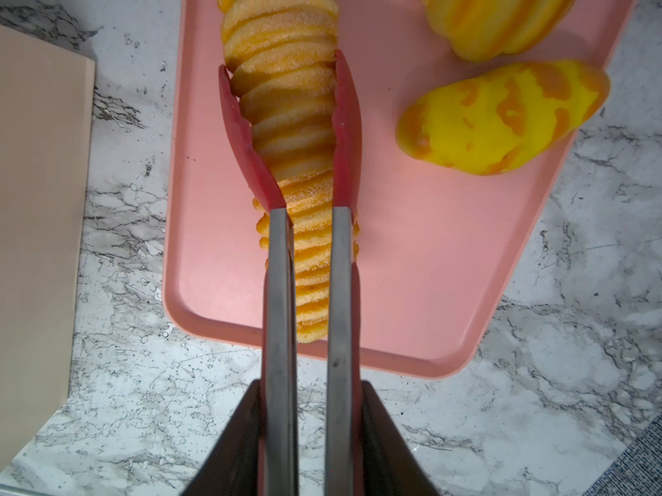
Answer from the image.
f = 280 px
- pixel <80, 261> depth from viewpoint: 0.209 meters
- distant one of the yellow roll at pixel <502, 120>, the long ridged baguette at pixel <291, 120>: the yellow roll
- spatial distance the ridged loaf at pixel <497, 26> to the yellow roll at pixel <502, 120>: 0.046 meters
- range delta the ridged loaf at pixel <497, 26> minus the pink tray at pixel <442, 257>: -0.082 meters
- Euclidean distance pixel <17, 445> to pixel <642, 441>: 0.597 meters
